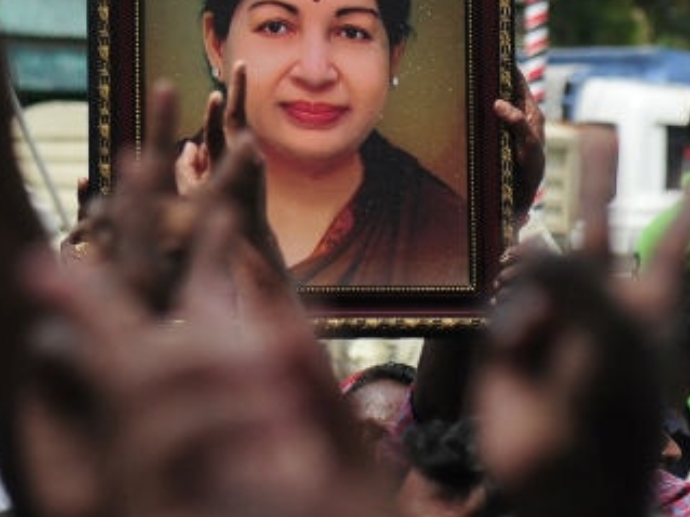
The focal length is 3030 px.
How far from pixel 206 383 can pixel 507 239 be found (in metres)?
3.45

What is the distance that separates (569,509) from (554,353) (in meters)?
0.11

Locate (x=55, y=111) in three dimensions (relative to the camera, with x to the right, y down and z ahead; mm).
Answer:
(-1319, -670, 13777)

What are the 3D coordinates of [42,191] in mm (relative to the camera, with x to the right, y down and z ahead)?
(-1253, -278, 12522)

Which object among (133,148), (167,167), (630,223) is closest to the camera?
(167,167)

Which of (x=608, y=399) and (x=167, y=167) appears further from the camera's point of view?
(x=167, y=167)

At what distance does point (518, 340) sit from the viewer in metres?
2.08

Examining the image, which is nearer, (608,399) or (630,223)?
(608,399)

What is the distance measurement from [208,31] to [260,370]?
3.33 metres

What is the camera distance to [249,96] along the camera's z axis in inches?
207

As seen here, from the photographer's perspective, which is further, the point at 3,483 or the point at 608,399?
the point at 3,483

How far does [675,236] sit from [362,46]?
10.4 feet

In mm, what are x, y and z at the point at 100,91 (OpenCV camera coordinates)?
(-411, -280, 5096)

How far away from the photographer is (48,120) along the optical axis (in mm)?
13729

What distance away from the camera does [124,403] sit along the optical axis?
1.97 metres

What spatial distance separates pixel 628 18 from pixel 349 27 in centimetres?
2560

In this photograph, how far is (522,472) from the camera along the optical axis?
6.74 ft

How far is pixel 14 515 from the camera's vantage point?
2.99m

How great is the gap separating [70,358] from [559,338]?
0.33 m

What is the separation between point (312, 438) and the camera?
1.98 meters

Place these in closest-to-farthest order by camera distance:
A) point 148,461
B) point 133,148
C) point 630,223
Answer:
point 148,461 < point 133,148 < point 630,223

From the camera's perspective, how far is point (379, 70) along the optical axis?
17.6ft

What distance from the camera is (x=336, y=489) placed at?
194cm
